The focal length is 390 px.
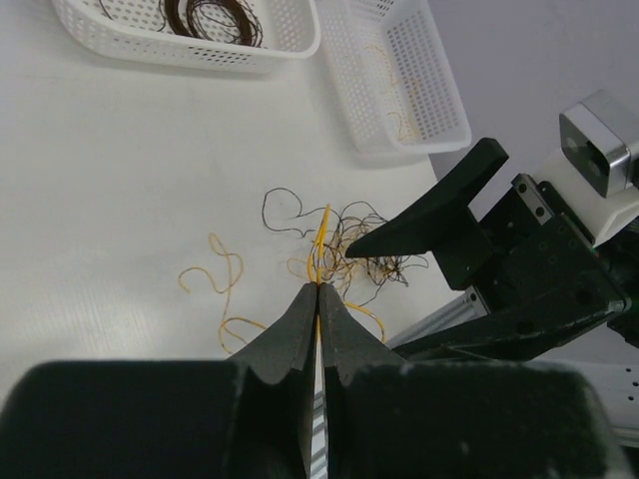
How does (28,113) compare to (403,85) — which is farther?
(403,85)

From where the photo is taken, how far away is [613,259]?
0.24 metres

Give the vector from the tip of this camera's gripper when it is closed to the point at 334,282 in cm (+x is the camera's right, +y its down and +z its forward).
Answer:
(4.0, 3.4, 45.7)

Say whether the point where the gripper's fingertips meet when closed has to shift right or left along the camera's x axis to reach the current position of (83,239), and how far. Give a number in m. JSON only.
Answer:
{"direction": "left", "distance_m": 0.236}

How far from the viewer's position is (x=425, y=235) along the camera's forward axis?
281 mm

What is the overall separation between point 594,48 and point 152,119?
72.4 centimetres

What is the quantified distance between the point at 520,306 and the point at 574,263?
3.9 centimetres

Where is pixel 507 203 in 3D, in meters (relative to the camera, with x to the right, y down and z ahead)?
(0.131, -0.031, 0.254)

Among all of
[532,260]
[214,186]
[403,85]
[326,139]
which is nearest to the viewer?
[532,260]

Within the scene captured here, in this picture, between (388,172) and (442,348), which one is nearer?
(442,348)

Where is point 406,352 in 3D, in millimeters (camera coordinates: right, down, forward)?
(57, 61, 230)

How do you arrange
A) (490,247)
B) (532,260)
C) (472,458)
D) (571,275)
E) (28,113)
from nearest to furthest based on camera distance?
(472,458), (571,275), (532,260), (490,247), (28,113)

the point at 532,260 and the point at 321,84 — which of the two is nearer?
the point at 532,260

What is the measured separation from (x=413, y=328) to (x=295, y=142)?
385 mm

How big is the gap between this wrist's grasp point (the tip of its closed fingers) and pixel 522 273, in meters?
0.16

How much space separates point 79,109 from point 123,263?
0.18 m

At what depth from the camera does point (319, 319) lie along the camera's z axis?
10.6 centimetres

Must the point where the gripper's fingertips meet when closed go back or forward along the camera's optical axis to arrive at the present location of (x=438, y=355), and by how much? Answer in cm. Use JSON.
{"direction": "forward", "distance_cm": 7.1}

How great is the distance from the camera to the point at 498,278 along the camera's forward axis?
25.6 centimetres

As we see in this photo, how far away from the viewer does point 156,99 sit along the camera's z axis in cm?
49.1

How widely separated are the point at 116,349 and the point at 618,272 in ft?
1.45

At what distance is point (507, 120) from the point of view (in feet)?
2.52

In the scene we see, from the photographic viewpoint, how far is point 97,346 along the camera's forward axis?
401mm

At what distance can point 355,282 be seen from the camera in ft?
2.08

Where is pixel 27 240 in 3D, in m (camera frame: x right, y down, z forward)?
(-0.275, -0.010, 0.382)

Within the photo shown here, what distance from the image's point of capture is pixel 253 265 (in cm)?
52.7

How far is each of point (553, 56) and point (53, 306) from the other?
2.825 ft
